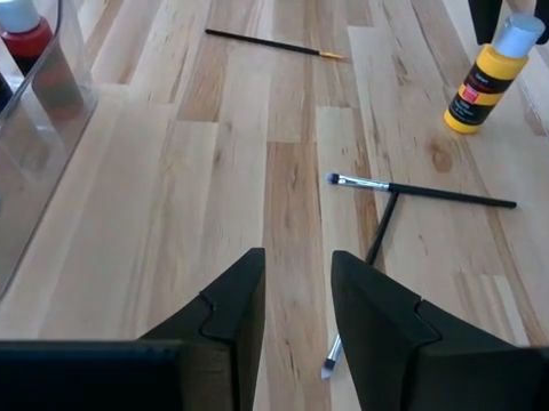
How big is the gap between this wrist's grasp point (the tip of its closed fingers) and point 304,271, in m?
0.150

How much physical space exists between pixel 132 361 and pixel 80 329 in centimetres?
22.7

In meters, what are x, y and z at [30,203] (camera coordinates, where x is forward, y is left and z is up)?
(0.269, 0.181, 0.001)

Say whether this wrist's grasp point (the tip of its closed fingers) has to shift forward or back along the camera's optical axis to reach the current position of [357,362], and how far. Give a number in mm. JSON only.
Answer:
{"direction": "back", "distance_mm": 24}

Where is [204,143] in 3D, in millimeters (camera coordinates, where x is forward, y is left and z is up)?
(318, 61, 53)

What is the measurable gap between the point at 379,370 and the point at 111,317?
0.203 meters

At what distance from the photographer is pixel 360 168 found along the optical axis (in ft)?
1.029

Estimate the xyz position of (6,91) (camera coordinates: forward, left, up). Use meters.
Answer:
(0.316, 0.233, 0.099)

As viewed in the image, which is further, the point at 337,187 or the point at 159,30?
the point at 159,30

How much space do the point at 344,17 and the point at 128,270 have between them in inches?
14.97

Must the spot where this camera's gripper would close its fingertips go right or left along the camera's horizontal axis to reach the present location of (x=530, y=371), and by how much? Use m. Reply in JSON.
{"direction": "right", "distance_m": 0.018}

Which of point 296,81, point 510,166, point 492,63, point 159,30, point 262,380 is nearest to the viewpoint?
point 262,380

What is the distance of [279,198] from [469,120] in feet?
0.621

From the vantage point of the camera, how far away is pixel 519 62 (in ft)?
0.936

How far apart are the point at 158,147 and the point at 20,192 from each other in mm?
108

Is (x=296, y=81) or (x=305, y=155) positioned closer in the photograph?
(x=305, y=155)

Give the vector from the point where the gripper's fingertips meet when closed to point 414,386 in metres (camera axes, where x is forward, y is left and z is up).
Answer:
(-0.049, -0.014, -0.010)

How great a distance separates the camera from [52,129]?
29.8cm

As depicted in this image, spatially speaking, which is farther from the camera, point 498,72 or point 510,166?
point 510,166

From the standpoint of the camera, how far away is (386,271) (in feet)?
0.858

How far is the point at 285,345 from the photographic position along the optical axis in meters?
0.228

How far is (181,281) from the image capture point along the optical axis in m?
0.247

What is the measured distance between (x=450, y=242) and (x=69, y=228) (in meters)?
0.280

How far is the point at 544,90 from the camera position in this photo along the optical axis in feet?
1.280

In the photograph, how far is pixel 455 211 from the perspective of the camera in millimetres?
295

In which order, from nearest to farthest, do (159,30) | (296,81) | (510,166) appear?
(510,166)
(296,81)
(159,30)

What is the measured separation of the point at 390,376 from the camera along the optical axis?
0.069 meters
